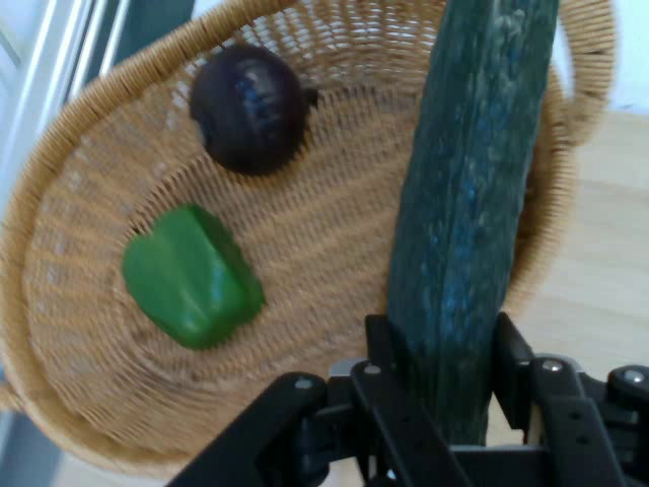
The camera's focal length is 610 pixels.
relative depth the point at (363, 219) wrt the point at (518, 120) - 240 mm
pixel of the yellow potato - not in this picture
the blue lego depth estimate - blue lego not visible
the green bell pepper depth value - 357 mm
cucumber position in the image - (466, 202)
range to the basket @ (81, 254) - 437 mm
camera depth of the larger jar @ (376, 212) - no larger jar in view
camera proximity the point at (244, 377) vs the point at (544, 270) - the point at (544, 270)
